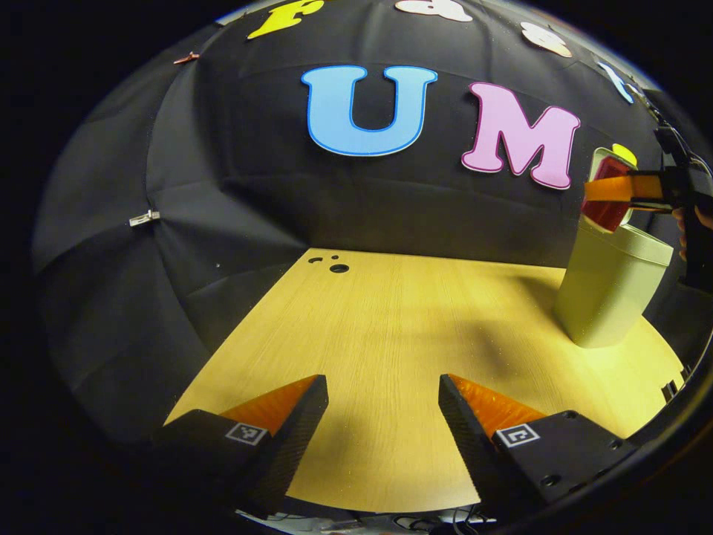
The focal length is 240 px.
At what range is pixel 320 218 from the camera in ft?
2.246

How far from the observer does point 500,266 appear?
0.696 metres

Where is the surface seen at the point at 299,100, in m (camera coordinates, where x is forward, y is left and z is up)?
(0.456, 0.160, 0.485)

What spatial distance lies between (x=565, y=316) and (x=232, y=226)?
0.952 meters

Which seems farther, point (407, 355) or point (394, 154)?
point (394, 154)

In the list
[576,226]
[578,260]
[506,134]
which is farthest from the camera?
[576,226]

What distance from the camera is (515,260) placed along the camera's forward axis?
0.666m

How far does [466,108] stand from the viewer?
0.420 metres

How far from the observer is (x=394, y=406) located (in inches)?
10.73

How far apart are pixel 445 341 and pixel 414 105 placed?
607mm

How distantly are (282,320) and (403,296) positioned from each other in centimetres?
27.8

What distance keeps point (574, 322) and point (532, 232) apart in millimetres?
374

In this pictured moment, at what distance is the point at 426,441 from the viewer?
21.2 cm

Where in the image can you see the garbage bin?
[606,293]

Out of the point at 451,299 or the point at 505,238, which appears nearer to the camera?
the point at 451,299

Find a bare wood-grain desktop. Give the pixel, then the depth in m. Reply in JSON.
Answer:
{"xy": [386, 327], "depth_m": 0.439}

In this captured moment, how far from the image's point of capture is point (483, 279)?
61.4cm

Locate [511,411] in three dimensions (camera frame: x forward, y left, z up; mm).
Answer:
(80, -77, -83)

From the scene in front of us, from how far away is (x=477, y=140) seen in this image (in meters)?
0.463
